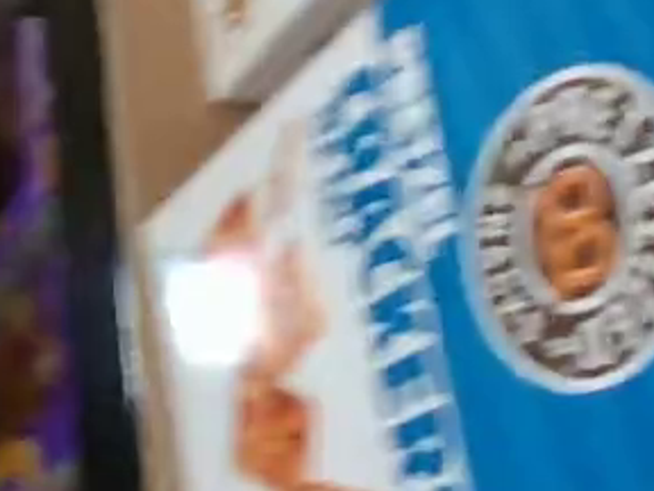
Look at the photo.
Distance of point x=57, y=387 from the lens?
1) 0.426 meters
2) 0.206 meters
3) 0.882 meters
3
Which is further off, point x=577, y=167 or point x=64, y=71?
1) point x=64, y=71
2) point x=577, y=167
1
How far is point x=537, y=314 located from point x=425, y=82?
1) 0.477 meters
2) 0.236 meters
3) 0.058 meters
4) 0.117 meters
3
Tell me the distance between point x=577, y=167 and point x=232, y=264.
1) 0.130 meters
2) 0.211 meters
1
From where this photo was taken, how far away is point x=537, y=314?
1) 0.085 meters
2) 0.440 meters
3) 0.255 meters
4) 0.147 meters
3
